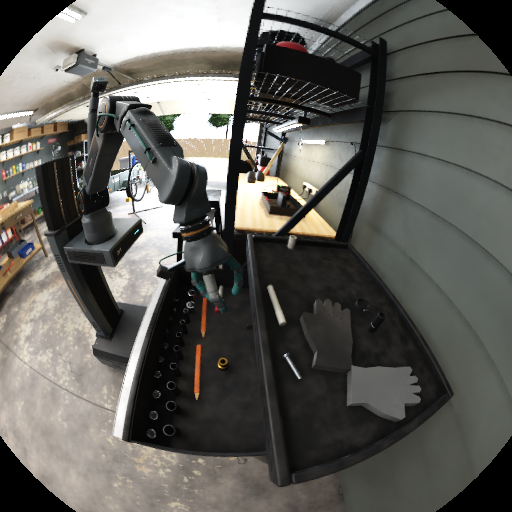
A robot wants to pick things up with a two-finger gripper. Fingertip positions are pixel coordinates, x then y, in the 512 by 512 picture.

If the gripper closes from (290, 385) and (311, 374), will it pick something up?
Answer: No

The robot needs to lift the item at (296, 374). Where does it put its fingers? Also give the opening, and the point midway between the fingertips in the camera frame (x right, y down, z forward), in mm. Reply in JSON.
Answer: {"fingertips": [[280, 371], [301, 360]], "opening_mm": 52, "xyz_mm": [71, 220, 328]}

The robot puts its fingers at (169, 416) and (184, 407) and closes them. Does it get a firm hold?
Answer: Yes

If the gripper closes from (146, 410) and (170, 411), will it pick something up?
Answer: No

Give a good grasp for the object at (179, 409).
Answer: [[169, 414], [180, 401]]

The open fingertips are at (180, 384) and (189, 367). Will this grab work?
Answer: No

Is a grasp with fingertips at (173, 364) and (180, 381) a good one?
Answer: Yes

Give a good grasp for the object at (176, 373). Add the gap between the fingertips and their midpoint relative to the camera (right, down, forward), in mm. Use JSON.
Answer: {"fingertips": [[169, 376], [184, 368]], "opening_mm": 48, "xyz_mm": [-207, 307, 399]}

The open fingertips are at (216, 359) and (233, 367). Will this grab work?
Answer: Yes

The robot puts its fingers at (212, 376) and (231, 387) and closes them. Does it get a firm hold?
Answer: No

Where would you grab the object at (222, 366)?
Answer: [[214, 366], [232, 366]]

